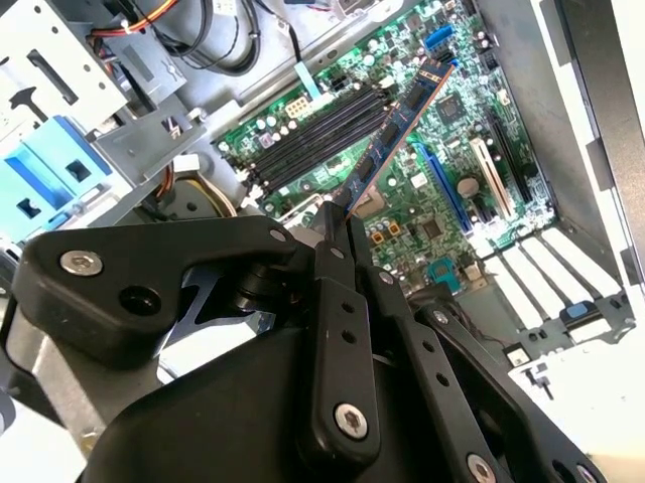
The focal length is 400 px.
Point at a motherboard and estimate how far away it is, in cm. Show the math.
Position in the image: (462, 191)
Opposite edges: (336, 61), (478, 267)
Apparent size = √((478 - 336)² + (267 - 61)²) = 250 px
Physical size ≈ 23.8 cm
Distance = focal length × physical size / apparent size = 400 × 23.8 / 250 = 38.1 cm
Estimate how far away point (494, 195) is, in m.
0.378
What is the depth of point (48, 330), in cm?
6.5
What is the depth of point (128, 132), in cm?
25.8
